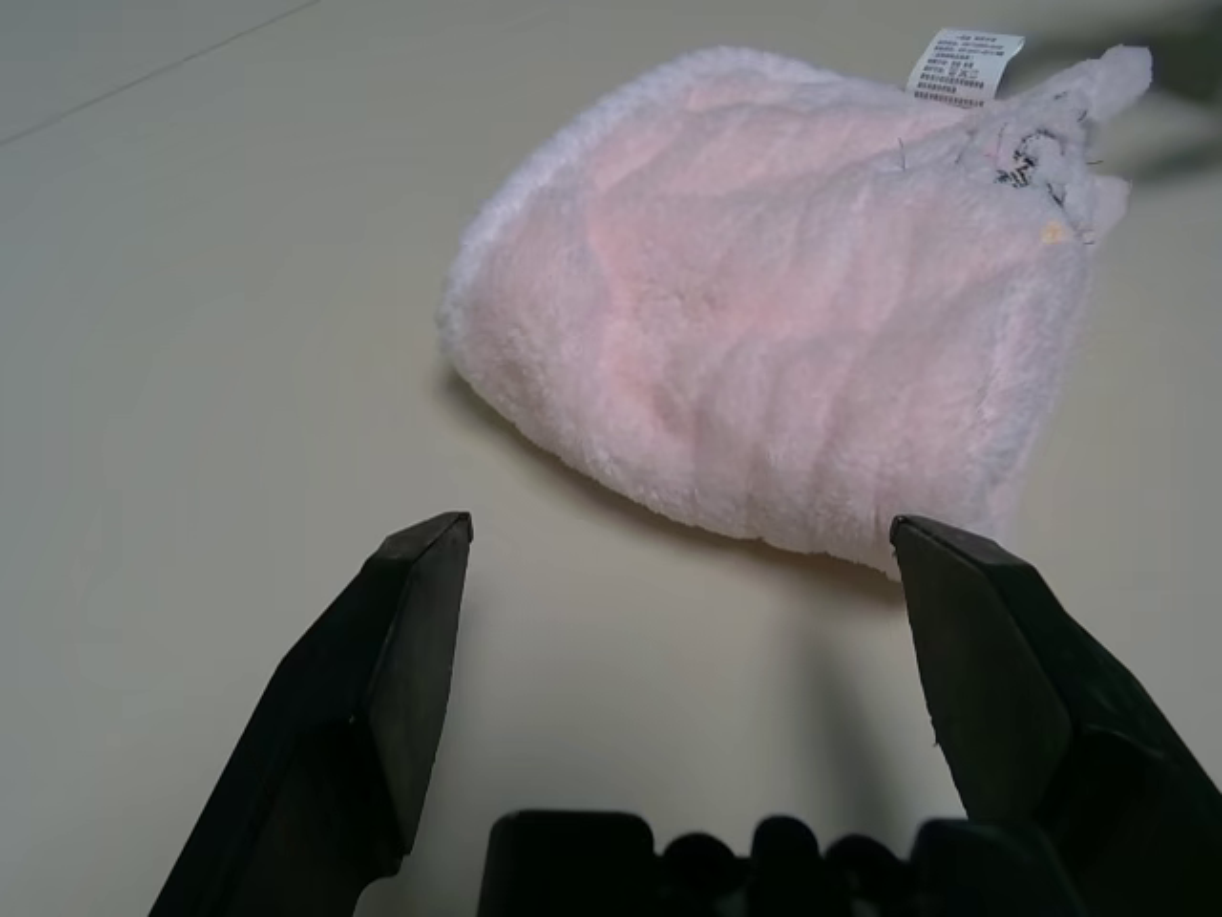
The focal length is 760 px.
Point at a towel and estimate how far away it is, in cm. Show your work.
Location: (802, 352)
Endpoints: (501, 187), (1078, 327)
Apparent span = sqrt((1078 - 501)^2 + (327 - 187)^2) = 594 px
Physical span: about 13.3 cm
Depth = focal length * physical span / apparent span = 760 * 13.3 / 594 = 17.0 cm
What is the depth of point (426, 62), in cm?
32.7
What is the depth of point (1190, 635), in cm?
15.7
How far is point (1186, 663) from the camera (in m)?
0.153
